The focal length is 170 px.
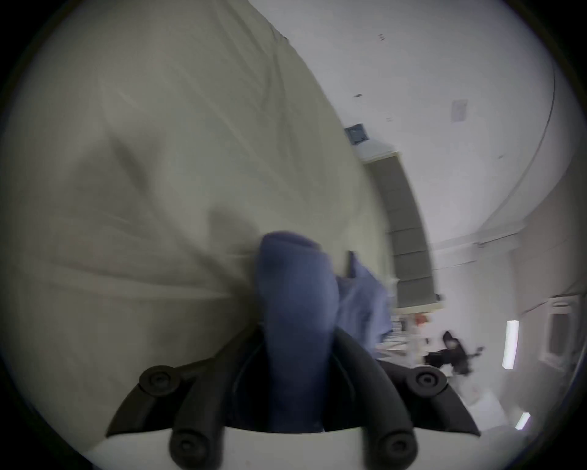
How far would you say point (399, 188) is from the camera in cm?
104.4

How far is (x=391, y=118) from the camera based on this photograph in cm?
95.7

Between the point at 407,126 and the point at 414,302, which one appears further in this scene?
the point at 407,126

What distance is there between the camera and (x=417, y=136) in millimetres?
1061

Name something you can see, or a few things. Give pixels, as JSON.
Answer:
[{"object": "blue cloth", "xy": [298, 301]}]

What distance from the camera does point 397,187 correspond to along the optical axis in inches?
41.39

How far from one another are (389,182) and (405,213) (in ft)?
0.861

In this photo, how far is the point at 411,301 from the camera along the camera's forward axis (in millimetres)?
811

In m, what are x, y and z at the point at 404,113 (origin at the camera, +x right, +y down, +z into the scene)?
(0.809, -0.892, 0.896)

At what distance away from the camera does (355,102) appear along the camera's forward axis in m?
0.888

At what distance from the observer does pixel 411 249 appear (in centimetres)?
89.9

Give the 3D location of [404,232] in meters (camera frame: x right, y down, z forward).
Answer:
(0.691, -0.023, 0.945)

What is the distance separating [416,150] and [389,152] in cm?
34.9

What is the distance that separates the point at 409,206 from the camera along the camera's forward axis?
0.979 m

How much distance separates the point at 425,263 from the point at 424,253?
6.2cm

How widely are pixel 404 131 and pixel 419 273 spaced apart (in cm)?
108.7
